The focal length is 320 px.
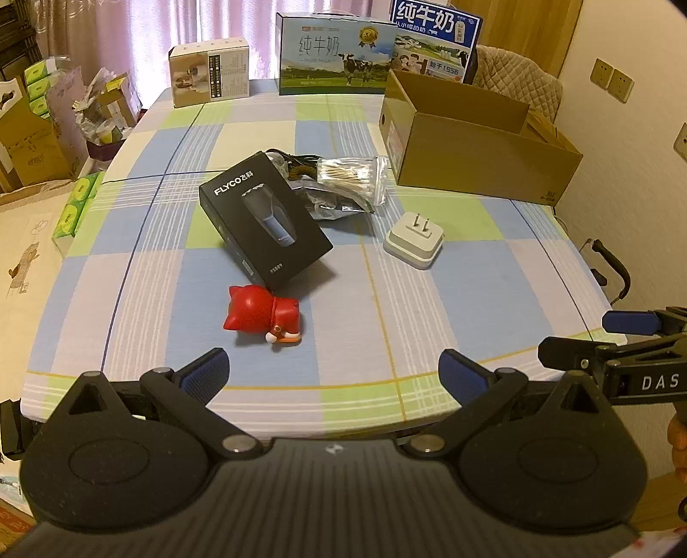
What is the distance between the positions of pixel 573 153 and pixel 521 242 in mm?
203

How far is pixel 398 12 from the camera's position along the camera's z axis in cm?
59.3

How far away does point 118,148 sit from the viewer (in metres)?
0.91

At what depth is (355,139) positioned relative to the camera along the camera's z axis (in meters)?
0.57

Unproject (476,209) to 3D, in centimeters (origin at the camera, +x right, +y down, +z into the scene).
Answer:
(21.3, -11.1, 47.9)

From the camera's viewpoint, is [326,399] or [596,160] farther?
[596,160]

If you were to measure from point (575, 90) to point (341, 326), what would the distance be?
1144 millimetres

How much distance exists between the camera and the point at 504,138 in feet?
1.34

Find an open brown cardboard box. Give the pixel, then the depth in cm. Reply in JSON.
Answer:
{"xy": [473, 154], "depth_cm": 43.6}

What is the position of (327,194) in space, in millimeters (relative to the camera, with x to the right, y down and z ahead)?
(-19, -99, 372)

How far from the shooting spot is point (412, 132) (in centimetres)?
41.3

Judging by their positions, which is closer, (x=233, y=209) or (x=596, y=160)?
(x=233, y=209)

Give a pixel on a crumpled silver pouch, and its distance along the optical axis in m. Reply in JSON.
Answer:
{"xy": [330, 204], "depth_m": 0.379}

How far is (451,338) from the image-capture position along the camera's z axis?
327 millimetres

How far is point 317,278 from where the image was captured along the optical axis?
356mm

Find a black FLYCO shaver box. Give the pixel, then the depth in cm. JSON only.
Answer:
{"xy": [264, 223], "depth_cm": 30.1}

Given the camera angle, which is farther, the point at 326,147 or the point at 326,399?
the point at 326,147

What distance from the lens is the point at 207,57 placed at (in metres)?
0.53

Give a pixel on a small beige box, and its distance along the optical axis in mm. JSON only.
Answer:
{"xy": [210, 77], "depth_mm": 572}

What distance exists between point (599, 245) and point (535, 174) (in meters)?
0.25

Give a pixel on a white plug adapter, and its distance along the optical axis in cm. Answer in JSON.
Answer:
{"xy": [414, 241], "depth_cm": 37.1}

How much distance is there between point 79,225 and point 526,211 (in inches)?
38.57

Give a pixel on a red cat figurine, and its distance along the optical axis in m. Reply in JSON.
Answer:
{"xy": [263, 315], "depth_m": 0.280}
